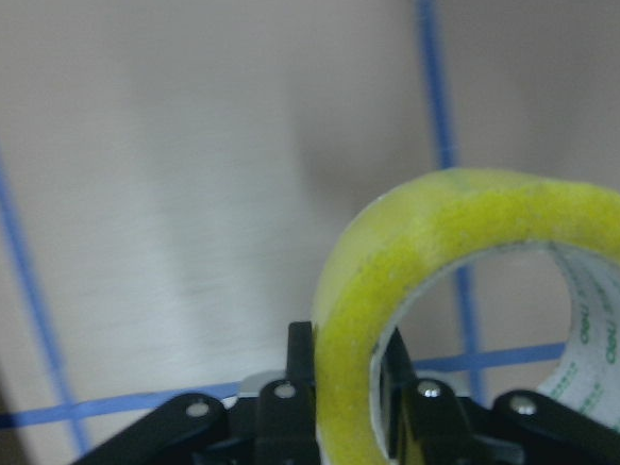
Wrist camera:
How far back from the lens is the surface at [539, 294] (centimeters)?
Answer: Estimated at 26.5 cm.
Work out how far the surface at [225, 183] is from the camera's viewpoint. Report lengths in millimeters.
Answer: It's roughly 257 mm from the lens.
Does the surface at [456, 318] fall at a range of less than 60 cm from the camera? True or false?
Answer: True.
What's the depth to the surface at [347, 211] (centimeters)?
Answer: That's 25.8 cm.
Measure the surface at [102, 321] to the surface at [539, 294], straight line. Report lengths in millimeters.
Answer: That's roughly 237 mm.
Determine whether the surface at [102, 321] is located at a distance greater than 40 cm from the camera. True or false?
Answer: False.
